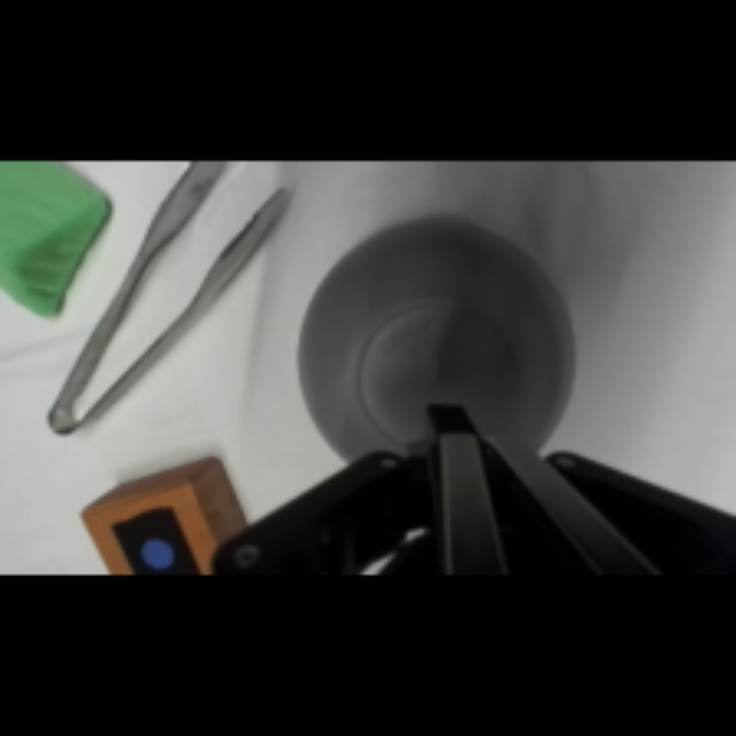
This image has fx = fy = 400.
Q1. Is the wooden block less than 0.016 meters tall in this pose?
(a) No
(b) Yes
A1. (a)

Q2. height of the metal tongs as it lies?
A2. 0.023 meters

